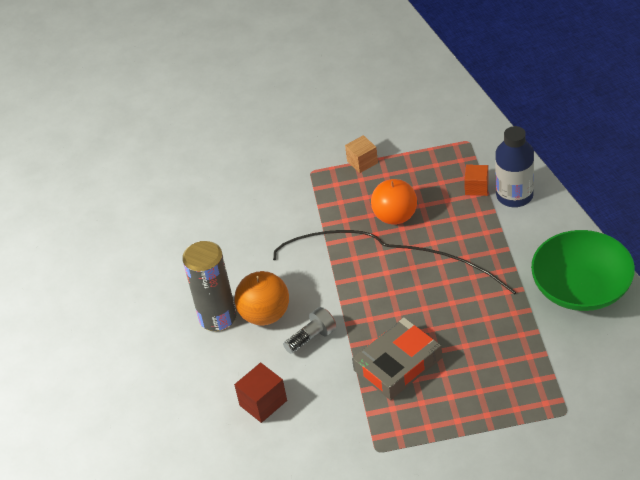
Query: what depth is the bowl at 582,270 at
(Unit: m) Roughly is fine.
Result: ~1.9 metres
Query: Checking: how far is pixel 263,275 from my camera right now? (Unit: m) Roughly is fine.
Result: ~1.8 metres
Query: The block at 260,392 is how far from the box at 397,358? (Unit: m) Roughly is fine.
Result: ~0.2 metres
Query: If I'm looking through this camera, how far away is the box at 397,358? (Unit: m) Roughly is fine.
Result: ~1.8 metres
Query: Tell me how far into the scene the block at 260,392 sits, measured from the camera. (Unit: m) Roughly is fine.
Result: ~1.7 metres
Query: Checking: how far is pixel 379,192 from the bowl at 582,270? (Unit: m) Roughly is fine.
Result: ~0.3 metres
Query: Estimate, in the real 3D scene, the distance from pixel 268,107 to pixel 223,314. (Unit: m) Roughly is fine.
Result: ~0.5 metres
